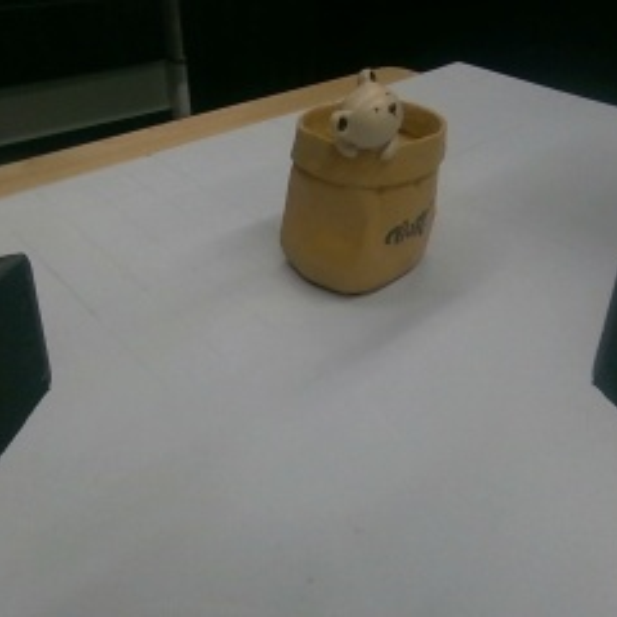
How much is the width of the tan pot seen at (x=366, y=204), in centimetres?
7.3 cm
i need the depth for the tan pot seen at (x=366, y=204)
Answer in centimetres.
25.8 cm
